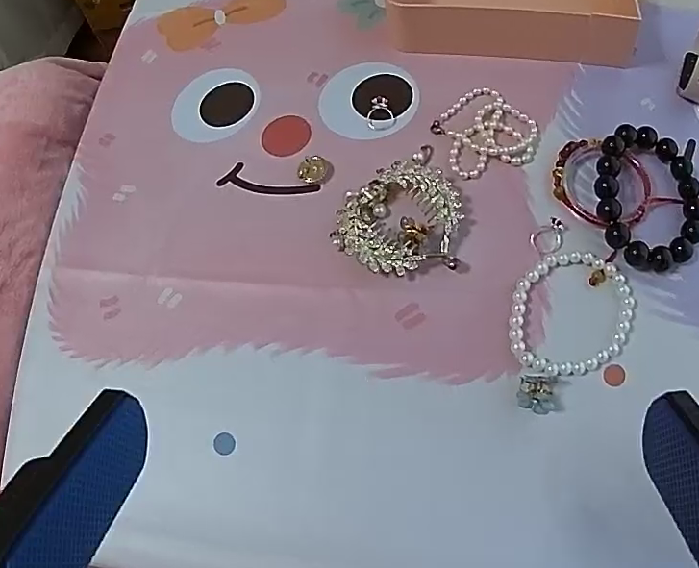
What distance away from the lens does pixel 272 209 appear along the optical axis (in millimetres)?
365

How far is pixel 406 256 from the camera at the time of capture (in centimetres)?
33.2

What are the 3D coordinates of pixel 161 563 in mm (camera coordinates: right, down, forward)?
(-106, 157, 292)

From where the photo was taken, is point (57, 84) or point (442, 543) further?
point (57, 84)

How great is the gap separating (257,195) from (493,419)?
0.198 m

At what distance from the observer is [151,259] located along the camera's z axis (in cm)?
36.4

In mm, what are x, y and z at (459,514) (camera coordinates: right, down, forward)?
(54, 118, 281)

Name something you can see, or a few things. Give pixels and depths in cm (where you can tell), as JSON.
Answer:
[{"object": "counter", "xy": [293, 470], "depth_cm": 30.3}, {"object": "gold leafy brooch", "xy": [401, 223], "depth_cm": 34.2}, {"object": "red cord bracelet", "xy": [588, 179]}, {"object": "silver ring", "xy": [381, 111]}, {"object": "dark bead bracelet", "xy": [652, 199]}, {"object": "white pearl bracelet", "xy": [572, 314]}]

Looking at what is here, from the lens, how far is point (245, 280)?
349 mm

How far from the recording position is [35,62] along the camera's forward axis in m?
0.665

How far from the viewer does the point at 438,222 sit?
0.344 meters

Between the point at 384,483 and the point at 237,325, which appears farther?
the point at 237,325

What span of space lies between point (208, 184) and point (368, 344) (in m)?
0.154

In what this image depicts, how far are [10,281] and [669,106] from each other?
0.642m

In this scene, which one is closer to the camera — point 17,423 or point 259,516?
point 259,516

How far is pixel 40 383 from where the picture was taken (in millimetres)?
343

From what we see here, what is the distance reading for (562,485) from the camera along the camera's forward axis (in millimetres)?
277

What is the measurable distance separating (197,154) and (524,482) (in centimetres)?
29.2
